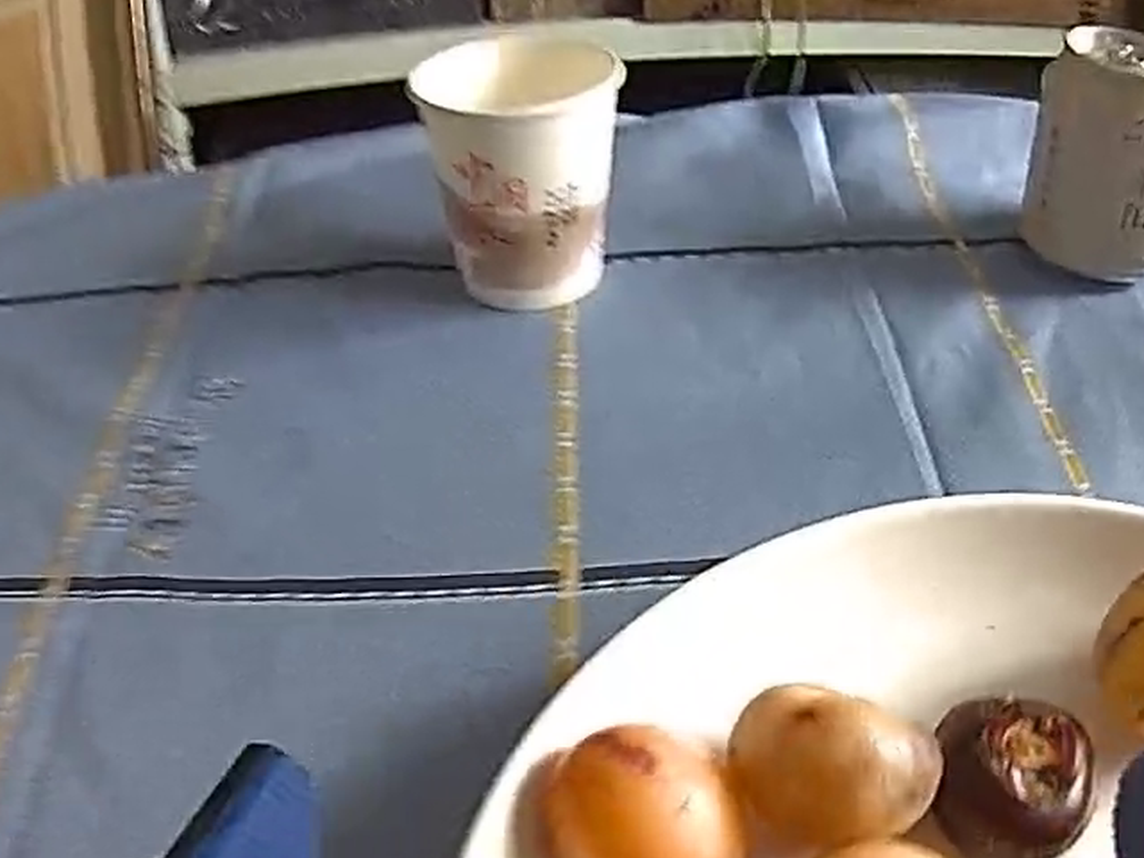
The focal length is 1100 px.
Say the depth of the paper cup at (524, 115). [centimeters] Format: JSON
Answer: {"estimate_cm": 33.2}
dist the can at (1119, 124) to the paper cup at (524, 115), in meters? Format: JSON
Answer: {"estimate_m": 0.212}
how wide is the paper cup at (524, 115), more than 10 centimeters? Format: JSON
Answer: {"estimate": false}
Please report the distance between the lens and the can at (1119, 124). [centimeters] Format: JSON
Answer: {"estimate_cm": 36.9}
